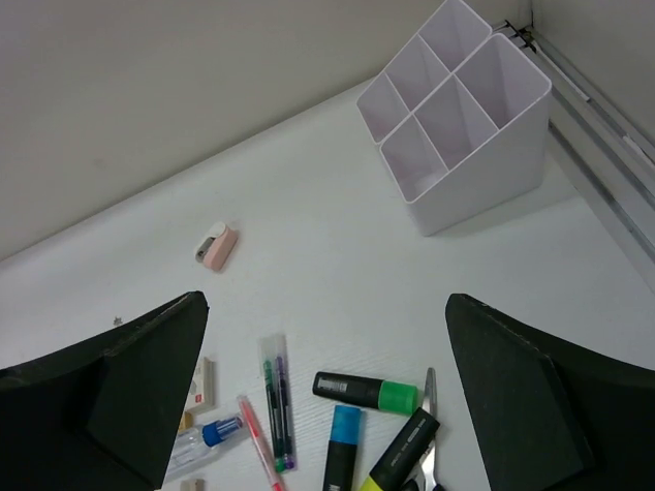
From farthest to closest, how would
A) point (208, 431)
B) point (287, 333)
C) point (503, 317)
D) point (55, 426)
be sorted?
point (287, 333) > point (208, 431) > point (503, 317) > point (55, 426)

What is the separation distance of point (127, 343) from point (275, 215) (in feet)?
1.583

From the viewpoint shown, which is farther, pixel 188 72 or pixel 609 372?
pixel 188 72

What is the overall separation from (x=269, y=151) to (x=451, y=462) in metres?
0.496

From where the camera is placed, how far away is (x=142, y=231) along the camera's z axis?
0.683 meters

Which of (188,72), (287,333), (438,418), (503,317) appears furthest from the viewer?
(188,72)

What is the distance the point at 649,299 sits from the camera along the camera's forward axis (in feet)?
1.129

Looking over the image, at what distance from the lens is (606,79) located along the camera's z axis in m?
0.491

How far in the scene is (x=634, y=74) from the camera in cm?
44.7

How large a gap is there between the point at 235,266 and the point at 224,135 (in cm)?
26.0

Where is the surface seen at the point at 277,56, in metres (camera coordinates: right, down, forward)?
(-0.074, -0.278, 0.594)

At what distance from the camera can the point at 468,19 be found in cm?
42.2

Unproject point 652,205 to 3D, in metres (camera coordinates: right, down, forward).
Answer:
(0.314, -0.039, 0.391)

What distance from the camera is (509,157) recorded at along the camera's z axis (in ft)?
1.242

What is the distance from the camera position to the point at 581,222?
0.400 metres

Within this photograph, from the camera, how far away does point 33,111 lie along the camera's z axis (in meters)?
0.593

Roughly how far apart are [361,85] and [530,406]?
0.627 m

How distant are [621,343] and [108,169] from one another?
757 millimetres

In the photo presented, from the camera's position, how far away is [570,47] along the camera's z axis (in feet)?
1.782

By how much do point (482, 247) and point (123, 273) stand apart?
1.762ft

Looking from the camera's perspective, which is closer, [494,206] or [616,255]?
[616,255]

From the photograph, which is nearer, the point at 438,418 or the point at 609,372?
the point at 609,372

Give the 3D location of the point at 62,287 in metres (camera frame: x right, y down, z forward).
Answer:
(-0.458, 0.073, 0.693)
